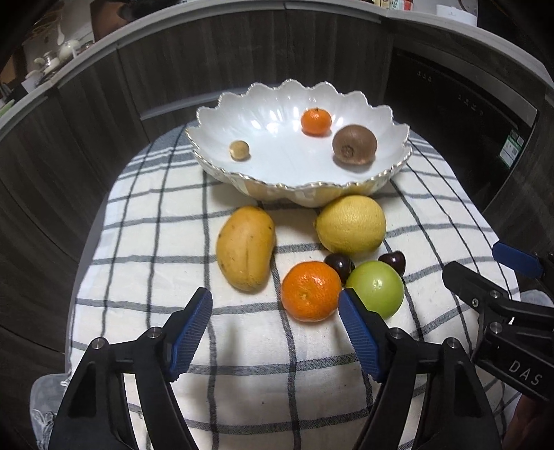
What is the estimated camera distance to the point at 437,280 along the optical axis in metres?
0.17

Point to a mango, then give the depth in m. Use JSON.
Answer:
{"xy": [245, 252], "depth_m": 0.166}

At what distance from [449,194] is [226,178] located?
0.31m

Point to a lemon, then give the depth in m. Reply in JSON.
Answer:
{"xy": [350, 224], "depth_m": 0.158}

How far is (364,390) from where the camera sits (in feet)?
0.39

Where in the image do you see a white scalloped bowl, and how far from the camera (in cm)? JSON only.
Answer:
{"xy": [277, 163], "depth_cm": 26.5}

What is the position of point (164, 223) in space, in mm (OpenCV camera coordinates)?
(-126, -13, 222)

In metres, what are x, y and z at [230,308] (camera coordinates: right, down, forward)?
(-0.037, 0.061, 0.167)

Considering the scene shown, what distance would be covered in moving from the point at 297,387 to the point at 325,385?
0.070 feet

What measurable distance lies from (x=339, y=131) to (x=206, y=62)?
0.62 m

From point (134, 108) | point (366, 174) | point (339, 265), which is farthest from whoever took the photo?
point (134, 108)

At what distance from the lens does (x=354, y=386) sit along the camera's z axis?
0.12 m

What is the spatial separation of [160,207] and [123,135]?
75.8 cm

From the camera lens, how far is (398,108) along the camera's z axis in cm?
58.9

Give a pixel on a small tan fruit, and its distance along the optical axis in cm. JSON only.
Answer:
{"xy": [239, 150], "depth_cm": 25.5}

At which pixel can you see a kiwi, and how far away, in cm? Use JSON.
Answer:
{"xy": [354, 144], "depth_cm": 22.1}

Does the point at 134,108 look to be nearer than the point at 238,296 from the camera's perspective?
No

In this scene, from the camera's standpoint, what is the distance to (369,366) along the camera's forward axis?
61 millimetres

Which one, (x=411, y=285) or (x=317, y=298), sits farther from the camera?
(x=411, y=285)

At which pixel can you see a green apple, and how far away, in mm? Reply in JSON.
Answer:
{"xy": [377, 288], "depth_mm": 130}

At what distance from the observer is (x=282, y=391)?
126 mm

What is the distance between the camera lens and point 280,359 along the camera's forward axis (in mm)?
142

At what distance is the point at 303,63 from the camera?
564mm
